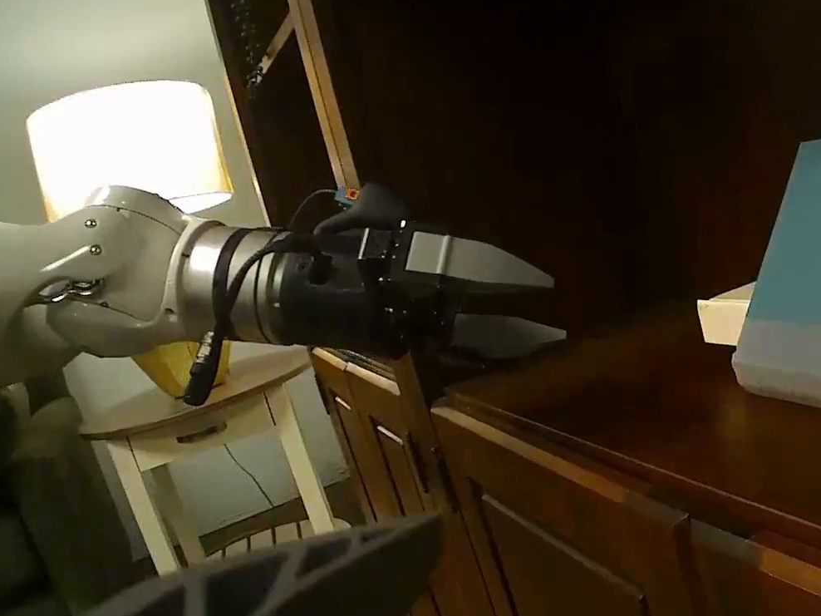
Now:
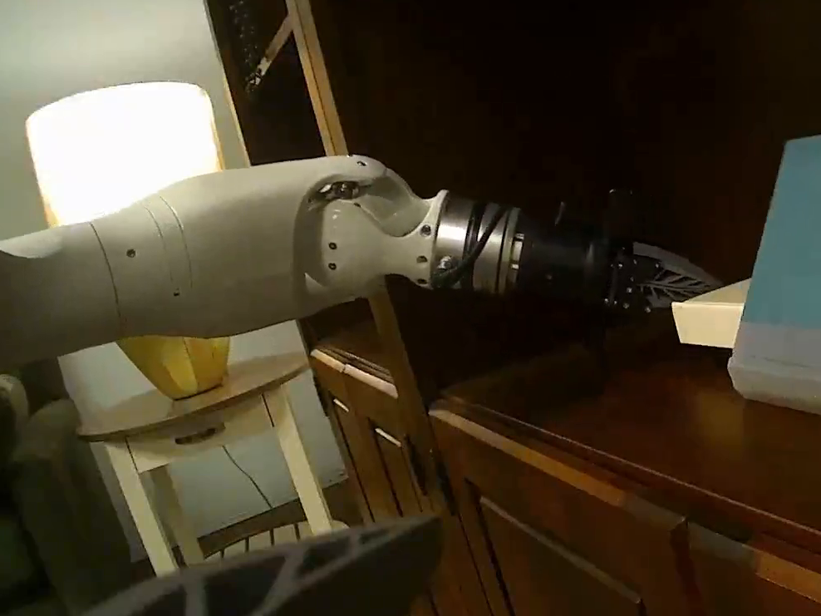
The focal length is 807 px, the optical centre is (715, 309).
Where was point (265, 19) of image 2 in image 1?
[266, 17]
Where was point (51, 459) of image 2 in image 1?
[52, 457]
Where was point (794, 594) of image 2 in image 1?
[797, 590]
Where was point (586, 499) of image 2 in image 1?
[588, 495]
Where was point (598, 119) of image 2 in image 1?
[600, 116]
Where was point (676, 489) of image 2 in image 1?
[679, 485]
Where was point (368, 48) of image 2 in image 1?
[370, 46]
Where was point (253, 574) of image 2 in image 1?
on the gripper
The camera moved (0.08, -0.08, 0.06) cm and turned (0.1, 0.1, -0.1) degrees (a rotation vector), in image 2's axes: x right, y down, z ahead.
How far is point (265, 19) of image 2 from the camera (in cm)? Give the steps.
In image 1: (266, 17)
Lens distortion: too large to triangulate
Depth by eye ≈ 115.4 cm
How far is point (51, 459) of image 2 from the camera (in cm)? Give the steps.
In image 1: (52, 457)
Lens distortion: too large to triangulate
Depth by eye ≈ 165.2 cm
